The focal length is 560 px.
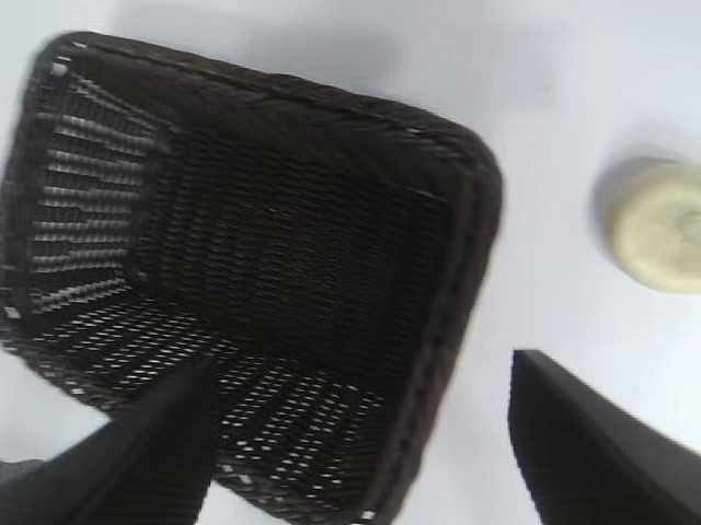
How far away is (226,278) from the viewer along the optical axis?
372 mm

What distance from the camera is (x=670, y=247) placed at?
26.8 centimetres

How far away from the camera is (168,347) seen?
13.45 inches

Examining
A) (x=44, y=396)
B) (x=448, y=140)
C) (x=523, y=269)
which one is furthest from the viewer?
(x=44, y=396)

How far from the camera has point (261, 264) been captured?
14.30 inches

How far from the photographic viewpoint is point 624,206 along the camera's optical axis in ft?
0.910

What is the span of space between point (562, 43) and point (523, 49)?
2.0cm

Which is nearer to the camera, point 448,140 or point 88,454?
point 88,454

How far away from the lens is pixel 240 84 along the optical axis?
25.2 cm

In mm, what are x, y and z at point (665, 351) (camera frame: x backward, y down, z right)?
(-274, 48, 151)

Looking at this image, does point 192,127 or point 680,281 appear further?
point 192,127

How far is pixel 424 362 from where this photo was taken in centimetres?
22.7

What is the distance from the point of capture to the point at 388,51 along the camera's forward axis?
0.330 meters

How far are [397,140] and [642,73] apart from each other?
14.3cm

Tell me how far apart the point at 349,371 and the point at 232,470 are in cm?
9.9

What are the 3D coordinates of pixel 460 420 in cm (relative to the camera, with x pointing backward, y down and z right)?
(-30.6, 9.2, 5.7)

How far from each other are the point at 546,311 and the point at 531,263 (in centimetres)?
2.6

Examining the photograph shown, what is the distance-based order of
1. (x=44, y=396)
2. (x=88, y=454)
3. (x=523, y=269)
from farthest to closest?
(x=44, y=396), (x=523, y=269), (x=88, y=454)

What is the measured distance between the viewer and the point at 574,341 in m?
0.288

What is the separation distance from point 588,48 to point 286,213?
197mm

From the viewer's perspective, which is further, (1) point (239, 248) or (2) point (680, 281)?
(1) point (239, 248)

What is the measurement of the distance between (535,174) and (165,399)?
247mm

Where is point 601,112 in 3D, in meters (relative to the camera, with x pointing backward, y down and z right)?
(-0.285, -0.073, 0.125)
